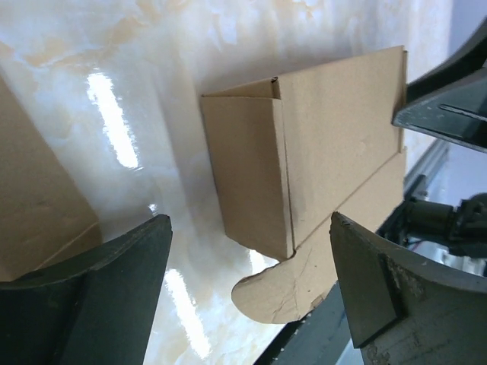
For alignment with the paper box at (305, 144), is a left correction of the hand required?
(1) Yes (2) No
2
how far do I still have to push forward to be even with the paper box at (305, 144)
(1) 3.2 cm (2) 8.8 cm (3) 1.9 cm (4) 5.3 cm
1
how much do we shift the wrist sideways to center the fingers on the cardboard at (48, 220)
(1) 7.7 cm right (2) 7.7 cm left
2
